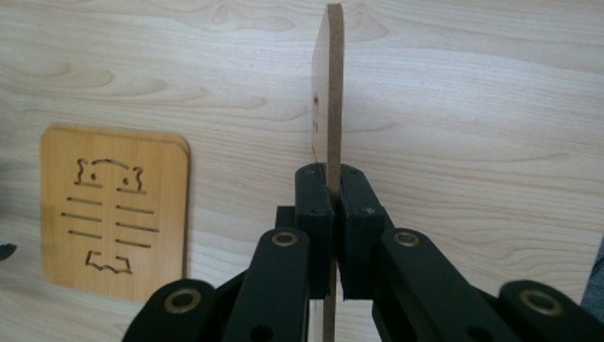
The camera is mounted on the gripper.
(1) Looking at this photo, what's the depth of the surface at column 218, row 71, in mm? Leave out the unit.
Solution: 240
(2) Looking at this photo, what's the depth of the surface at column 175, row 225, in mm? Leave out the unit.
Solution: 252
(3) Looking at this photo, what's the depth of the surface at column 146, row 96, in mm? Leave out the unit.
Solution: 253
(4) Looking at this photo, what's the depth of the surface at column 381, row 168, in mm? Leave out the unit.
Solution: 227
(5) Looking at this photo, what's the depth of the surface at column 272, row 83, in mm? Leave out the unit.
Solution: 234
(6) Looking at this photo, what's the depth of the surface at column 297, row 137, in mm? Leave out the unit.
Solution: 236
